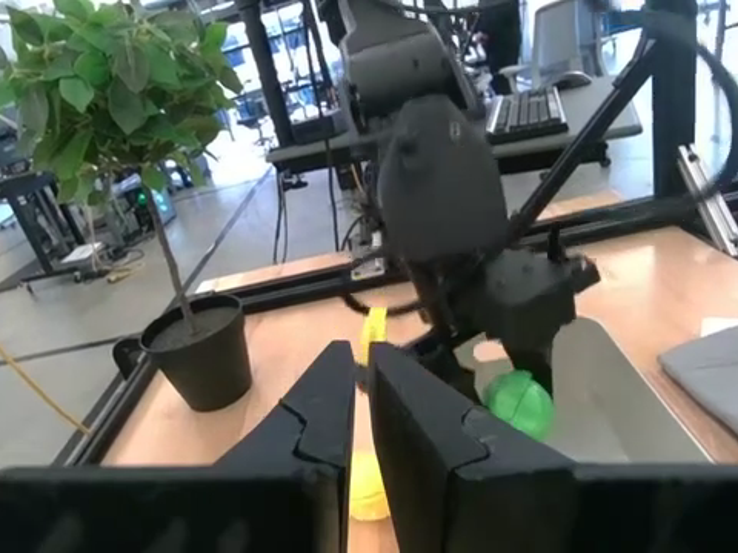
Q: So is the black plant pot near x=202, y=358 left of the fingers, or right of them?
A: left
Q: What's the approach-axis offset to the black plant pot from the fingertips? Give it in centimeters.
A: 36.3 centimetres
